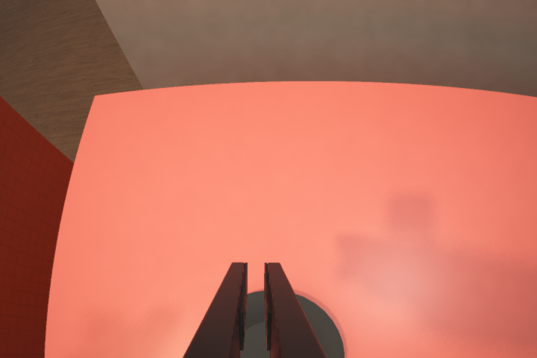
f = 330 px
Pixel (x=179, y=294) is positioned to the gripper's left.
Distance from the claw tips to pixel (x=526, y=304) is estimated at 15.6 inches.
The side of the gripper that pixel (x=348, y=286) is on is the right.
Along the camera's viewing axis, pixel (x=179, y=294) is 13.4 inches out.
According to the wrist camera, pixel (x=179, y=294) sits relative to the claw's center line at 4.1 inches down.
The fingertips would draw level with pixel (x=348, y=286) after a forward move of 7.7 inches.
